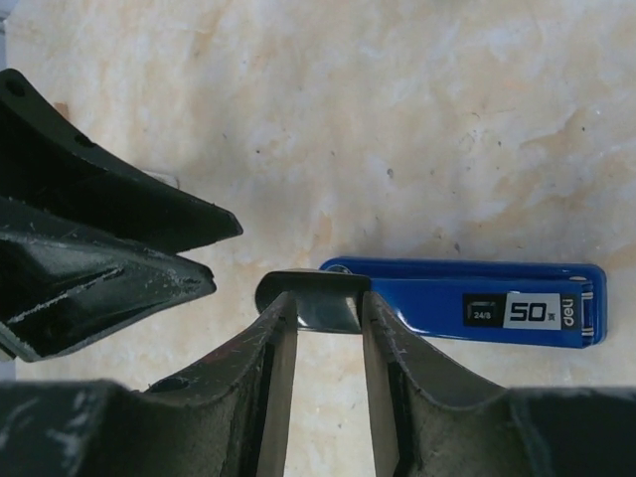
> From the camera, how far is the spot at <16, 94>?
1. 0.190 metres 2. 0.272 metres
1. 0.190 metres
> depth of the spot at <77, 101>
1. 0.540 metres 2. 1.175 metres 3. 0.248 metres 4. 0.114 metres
1. 0.540 metres
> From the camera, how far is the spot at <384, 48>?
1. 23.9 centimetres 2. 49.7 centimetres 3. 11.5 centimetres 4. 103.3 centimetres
1. 23.9 centimetres
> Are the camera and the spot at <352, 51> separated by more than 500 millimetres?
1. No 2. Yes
1. No
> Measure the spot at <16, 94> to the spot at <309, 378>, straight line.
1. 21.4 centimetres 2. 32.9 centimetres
1. 21.4 centimetres
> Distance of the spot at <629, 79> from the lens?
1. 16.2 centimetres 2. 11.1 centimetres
1. 16.2 centimetres
